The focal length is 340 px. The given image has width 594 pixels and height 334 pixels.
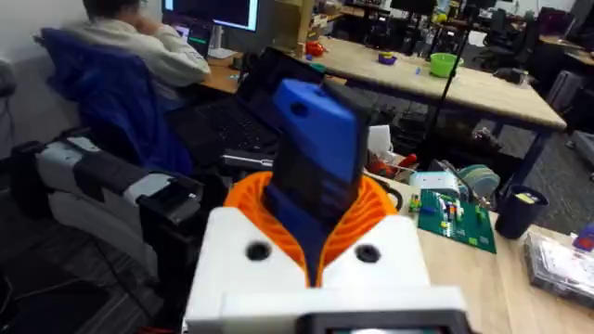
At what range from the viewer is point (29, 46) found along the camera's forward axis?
1.82 m

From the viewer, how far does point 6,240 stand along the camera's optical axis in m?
1.58

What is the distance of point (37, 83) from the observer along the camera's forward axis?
192.6 centimetres

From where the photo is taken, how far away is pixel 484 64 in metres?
5.61

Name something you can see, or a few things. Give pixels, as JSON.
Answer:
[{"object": "screwdriver", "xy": [316, 158]}]

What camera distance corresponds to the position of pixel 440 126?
2511mm

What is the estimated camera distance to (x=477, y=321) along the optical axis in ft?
1.79

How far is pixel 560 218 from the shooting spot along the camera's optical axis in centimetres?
251.1

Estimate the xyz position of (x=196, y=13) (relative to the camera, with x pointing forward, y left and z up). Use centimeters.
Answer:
(181.4, 55.9, 79.7)

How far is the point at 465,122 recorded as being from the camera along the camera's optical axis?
2.44 meters

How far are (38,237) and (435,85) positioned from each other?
234.3cm

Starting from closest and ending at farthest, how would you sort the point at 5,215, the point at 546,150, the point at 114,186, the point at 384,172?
1. the point at 114,186
2. the point at 384,172
3. the point at 5,215
4. the point at 546,150

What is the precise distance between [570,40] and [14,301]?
7201 millimetres

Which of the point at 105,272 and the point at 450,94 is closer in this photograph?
the point at 105,272

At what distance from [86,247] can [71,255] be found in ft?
0.23

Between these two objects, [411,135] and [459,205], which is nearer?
[459,205]

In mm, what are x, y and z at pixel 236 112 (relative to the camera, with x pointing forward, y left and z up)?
(1077, 205, 157)

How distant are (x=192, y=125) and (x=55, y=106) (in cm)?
163.7
